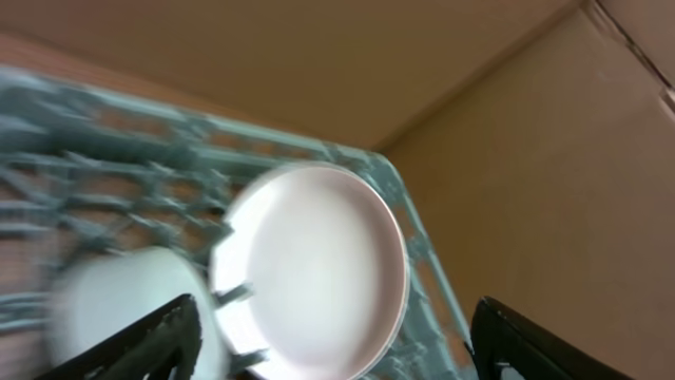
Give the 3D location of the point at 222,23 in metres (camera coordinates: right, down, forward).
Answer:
(-0.129, -0.188, 0.389)

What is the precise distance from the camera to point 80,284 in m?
0.184

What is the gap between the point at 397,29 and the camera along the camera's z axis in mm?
476

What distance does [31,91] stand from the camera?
225mm

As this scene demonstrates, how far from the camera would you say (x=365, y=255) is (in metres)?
0.288

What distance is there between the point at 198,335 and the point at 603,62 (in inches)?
25.97

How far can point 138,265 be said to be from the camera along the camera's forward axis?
0.650 ft

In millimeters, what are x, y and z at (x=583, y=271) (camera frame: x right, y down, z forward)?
(373, 125, 507)

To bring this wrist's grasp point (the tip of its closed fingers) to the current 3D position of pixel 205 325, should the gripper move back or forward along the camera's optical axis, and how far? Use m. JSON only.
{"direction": "forward", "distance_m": 0.120}

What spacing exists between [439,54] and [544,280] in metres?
0.398

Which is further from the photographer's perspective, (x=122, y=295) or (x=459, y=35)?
(x=459, y=35)

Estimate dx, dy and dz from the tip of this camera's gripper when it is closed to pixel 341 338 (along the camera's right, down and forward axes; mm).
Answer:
(6, 88, 185)

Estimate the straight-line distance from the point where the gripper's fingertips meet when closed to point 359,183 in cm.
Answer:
19.5

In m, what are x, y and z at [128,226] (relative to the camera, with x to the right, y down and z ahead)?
(-0.188, 0.035, 0.309)

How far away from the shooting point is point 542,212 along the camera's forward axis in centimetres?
55.2

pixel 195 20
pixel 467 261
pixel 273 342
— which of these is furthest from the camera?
pixel 467 261

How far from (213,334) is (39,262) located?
0.154m

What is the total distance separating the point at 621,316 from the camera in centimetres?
47.4

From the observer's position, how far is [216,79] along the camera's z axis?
17.98 inches

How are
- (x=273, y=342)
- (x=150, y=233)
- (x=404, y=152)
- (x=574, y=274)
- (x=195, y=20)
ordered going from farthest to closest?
(x=404, y=152) > (x=574, y=274) > (x=195, y=20) > (x=150, y=233) > (x=273, y=342)

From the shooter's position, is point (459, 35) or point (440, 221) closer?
point (459, 35)

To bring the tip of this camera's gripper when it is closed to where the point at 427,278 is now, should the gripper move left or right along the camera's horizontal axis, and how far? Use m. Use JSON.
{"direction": "right", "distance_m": 0.136}

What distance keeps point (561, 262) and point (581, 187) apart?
11.9cm

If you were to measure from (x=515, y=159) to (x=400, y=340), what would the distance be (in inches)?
14.22

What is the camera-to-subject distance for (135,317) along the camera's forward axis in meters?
0.182

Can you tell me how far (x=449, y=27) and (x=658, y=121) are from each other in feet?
1.030

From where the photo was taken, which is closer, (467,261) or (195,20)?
(195,20)
